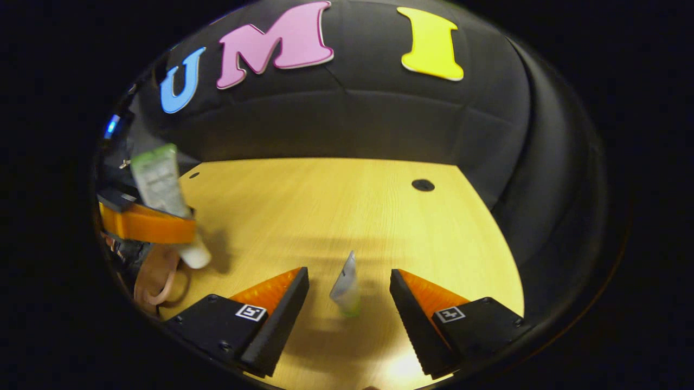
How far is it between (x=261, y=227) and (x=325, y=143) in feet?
1.072

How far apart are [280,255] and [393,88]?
456 millimetres

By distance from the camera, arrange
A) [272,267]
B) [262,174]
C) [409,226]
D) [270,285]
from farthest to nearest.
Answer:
[262,174]
[409,226]
[272,267]
[270,285]

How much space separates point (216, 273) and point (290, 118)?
17.90 inches

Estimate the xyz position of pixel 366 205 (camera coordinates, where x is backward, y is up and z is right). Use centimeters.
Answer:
(-33.5, -1.3, 3.5)

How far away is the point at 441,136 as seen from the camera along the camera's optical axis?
39.6 centimetres

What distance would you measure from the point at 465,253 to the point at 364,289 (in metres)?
0.175

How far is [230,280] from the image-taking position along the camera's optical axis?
196mm

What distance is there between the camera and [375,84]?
1.039ft

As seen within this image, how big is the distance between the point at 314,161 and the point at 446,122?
16.07 inches

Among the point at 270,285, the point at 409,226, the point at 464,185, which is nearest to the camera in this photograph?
the point at 270,285

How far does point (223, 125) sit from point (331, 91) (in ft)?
1.291

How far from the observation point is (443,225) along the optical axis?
10.97 inches

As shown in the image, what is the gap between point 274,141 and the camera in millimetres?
494

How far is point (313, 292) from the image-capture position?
0.193 meters

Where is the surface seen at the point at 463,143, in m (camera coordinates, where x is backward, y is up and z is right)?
(-0.394, 0.182, 0.333)

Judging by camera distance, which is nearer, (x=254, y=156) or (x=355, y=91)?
(x=355, y=91)

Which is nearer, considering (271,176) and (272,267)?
(272,267)

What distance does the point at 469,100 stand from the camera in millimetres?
291

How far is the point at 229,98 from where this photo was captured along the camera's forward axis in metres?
0.344

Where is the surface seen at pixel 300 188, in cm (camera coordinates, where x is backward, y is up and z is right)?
(-40.0, 3.1, -11.3)

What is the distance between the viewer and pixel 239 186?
430 mm
